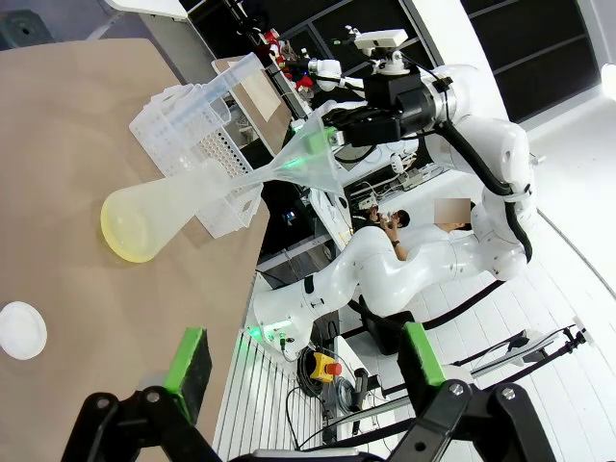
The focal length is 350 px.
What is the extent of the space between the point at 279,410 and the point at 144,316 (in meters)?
0.53

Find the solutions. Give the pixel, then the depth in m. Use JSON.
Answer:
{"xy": [126, 236], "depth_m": 0.408}

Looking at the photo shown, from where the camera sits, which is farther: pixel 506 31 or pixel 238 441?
pixel 506 31

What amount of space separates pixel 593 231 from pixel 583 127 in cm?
199.6

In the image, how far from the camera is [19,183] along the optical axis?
0.29 m

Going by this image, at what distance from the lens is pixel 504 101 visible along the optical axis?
4081 mm

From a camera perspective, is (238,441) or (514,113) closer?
(238,441)

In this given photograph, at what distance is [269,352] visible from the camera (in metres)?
0.87

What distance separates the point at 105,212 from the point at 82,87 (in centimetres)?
24.0

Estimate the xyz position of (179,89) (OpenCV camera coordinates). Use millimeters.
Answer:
(-256, -297, 624)

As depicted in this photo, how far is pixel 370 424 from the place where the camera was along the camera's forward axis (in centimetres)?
109.0

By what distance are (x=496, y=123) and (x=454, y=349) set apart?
2.64 m

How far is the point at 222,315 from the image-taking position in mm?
559

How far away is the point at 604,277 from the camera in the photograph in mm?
2094

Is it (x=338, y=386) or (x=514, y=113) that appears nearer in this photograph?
(x=338, y=386)

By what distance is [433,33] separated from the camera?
3.65 m

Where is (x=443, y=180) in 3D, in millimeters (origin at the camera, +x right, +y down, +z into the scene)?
(1951, -822, 4673)

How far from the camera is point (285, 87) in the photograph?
3.76 m
